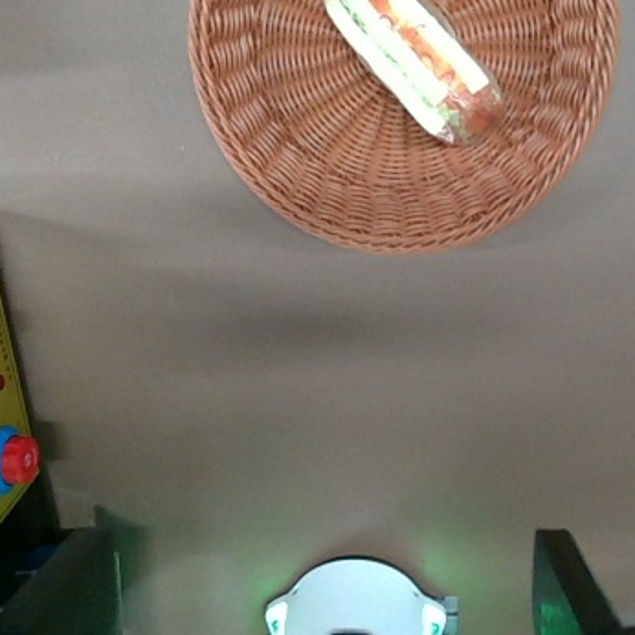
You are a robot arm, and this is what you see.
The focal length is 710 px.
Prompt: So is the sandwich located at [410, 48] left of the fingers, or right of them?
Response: Right.

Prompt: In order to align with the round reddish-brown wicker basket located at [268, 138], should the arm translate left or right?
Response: Left.

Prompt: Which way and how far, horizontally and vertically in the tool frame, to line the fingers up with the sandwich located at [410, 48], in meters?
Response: 0.031 meters to the right / 0.169 meters up.

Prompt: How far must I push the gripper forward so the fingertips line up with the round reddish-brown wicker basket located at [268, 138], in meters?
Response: ~0.403 meters.

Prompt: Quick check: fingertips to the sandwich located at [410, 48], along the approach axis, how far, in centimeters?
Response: ~31.7 centimeters.

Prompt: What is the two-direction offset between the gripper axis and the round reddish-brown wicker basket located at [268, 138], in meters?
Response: 0.072 meters to the left / 0.120 meters up.

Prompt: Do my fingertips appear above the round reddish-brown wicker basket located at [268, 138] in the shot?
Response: No.

